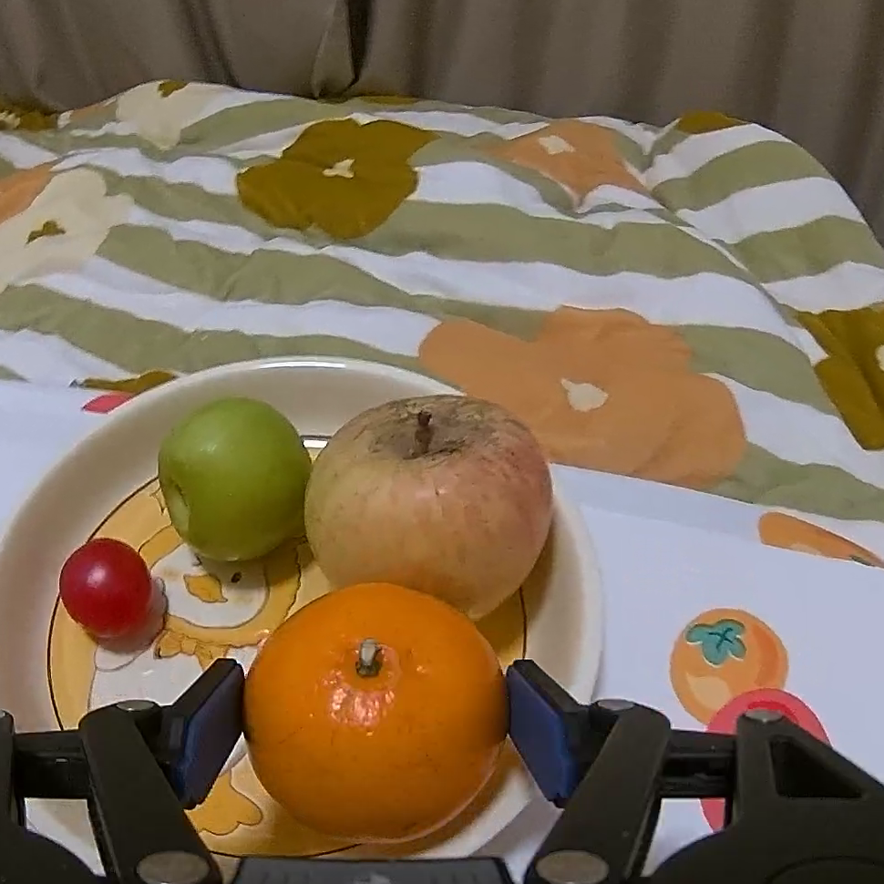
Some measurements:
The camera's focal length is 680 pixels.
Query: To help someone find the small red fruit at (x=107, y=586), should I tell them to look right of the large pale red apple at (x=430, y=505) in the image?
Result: no
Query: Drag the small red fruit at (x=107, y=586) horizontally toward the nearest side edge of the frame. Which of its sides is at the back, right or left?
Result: right
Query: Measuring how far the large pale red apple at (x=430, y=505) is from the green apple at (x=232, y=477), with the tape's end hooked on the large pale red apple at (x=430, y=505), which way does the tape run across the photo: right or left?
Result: left
